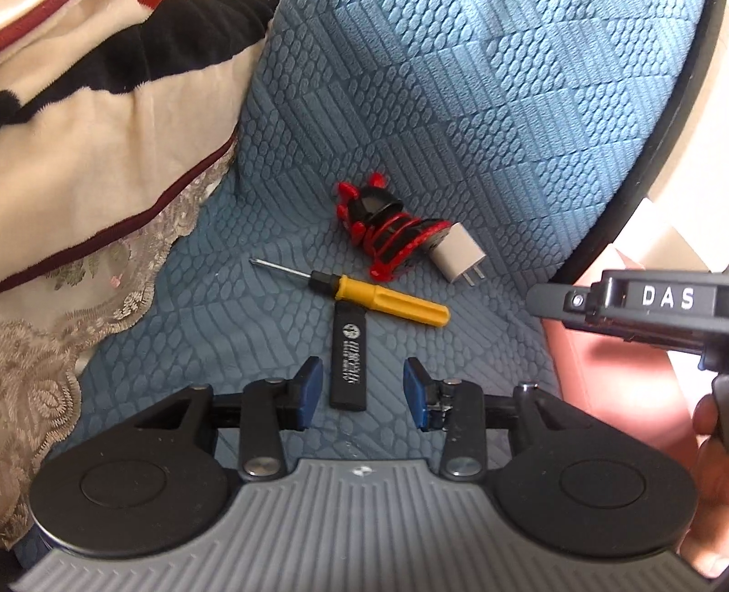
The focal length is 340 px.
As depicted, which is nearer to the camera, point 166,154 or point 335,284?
point 166,154

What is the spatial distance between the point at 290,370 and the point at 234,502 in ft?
0.546

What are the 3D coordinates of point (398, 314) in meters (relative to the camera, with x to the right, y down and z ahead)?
(0.028, 0.023, 0.270)

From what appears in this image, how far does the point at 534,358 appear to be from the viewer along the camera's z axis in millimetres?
296

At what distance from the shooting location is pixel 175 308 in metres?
0.203

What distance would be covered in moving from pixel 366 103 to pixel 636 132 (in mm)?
263

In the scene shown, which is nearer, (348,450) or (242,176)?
(348,450)

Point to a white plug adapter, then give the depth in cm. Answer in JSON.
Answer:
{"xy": [458, 255], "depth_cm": 31.9}

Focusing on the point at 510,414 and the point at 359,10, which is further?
the point at 359,10

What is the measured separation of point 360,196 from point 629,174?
27.5 centimetres

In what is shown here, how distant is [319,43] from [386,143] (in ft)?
0.361

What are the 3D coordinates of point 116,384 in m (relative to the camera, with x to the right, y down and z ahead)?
(-0.145, 0.058, 0.155)

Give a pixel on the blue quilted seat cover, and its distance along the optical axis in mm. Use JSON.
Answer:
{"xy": [456, 137], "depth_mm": 275}

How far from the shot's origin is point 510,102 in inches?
9.65

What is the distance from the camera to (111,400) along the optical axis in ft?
0.485

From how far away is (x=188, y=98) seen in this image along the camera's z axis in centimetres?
17.4

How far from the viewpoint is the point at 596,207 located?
28.1 cm

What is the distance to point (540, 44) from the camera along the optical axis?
205 mm

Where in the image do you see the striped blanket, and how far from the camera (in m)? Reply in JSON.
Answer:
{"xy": [114, 114], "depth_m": 0.117}

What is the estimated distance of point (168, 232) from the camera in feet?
0.687

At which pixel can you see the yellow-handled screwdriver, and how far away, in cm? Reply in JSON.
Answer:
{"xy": [365, 296], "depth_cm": 26.2}

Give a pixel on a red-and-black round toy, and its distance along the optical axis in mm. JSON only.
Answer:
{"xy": [387, 228], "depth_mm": 278}
